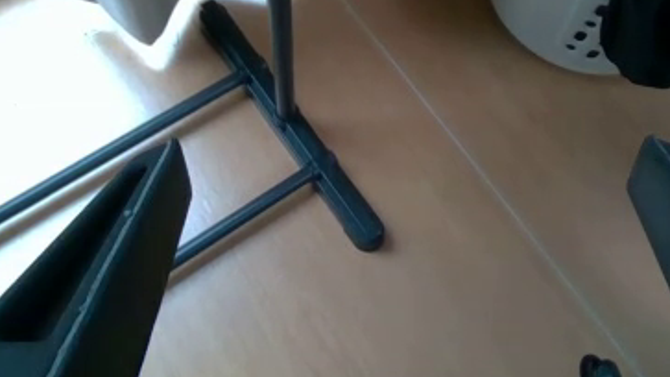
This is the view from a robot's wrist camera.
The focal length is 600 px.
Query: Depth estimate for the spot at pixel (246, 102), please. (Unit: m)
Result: 0.796 m.
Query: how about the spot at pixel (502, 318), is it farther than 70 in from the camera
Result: No.
